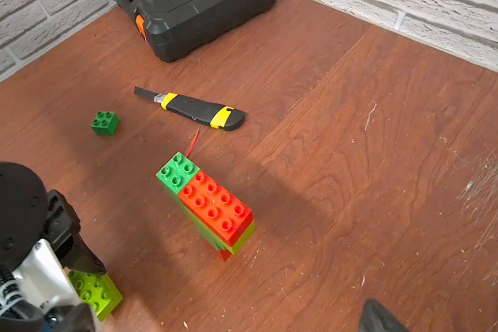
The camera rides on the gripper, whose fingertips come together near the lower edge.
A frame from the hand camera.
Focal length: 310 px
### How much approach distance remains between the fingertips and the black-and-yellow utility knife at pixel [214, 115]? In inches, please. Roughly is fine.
15 in

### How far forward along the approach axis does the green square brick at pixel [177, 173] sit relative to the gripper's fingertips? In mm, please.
186 mm

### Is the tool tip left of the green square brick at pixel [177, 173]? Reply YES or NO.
NO

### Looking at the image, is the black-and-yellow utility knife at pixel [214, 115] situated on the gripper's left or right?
Left

